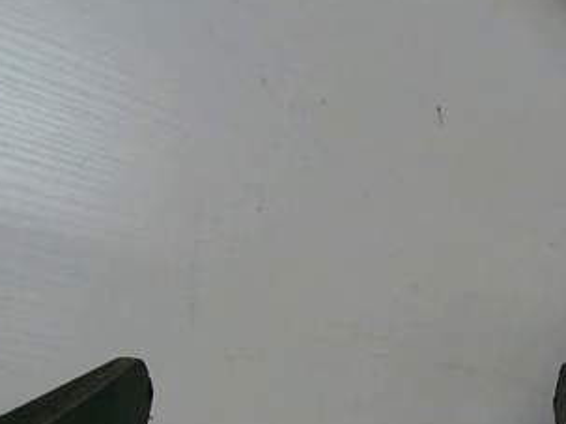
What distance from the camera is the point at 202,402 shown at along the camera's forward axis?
337 mm

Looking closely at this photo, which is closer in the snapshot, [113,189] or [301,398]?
[113,189]

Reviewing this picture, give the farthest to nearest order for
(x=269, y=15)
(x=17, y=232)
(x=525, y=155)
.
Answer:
(x=525, y=155)
(x=269, y=15)
(x=17, y=232)

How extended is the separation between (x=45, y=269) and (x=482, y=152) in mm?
280

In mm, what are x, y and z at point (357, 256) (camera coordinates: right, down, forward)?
(41, 24, 396)

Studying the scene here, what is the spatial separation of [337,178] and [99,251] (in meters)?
0.13

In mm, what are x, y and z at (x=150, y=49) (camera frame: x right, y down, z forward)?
(-54, -67, 326)

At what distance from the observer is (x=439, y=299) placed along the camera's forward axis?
0.44 metres

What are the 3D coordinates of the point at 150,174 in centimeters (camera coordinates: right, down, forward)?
(-5.5, -1.5, 32.4)

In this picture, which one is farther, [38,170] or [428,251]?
[428,251]

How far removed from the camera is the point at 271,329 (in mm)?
361

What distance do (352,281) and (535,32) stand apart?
0.757ft

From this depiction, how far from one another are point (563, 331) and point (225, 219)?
302 millimetres

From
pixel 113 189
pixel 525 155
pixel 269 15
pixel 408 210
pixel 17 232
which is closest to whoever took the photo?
pixel 17 232

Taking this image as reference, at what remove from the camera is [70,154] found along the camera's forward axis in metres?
0.30

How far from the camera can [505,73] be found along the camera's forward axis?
1.554 feet

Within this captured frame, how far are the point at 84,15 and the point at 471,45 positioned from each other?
24.2 centimetres

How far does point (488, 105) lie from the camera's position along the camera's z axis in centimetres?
46.3

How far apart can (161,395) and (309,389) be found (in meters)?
0.08

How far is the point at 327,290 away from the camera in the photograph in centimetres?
38.2

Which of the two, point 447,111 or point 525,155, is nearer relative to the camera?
point 447,111

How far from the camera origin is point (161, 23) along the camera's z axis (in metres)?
0.33

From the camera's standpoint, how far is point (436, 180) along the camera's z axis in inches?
17.05
